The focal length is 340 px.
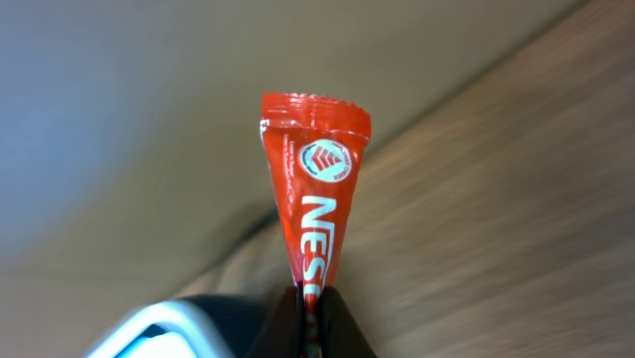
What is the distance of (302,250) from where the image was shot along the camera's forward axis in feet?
0.281

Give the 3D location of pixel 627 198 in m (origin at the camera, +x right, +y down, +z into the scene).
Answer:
(0.146, 0.009, 0.161)

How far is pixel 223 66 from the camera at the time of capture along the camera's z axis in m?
0.133

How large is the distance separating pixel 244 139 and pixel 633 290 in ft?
0.625

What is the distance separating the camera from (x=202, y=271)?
0.831 ft

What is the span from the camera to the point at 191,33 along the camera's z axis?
0.385 feet

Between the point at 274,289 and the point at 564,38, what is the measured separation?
23.2 cm

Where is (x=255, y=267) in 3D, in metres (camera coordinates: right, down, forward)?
(-0.044, 0.062, 0.238)

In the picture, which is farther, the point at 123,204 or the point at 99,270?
the point at 99,270

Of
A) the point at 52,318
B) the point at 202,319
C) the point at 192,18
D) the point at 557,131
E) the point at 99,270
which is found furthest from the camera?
the point at 52,318

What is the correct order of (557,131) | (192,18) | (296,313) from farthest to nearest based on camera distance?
(557,131) → (192,18) → (296,313)

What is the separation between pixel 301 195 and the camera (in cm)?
8.7

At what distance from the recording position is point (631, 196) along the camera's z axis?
0.161 metres

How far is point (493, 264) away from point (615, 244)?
2.07 inches

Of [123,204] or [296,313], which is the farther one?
[123,204]

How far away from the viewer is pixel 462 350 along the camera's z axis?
0.563 feet

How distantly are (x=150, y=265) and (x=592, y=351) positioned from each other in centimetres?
24.9

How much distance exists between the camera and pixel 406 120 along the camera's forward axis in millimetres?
220

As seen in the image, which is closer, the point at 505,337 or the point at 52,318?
the point at 505,337

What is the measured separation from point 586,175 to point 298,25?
159 mm

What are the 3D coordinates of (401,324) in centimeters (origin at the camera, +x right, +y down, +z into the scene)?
(4.6, 8.0, 18.7)

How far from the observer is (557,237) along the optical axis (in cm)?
16.8
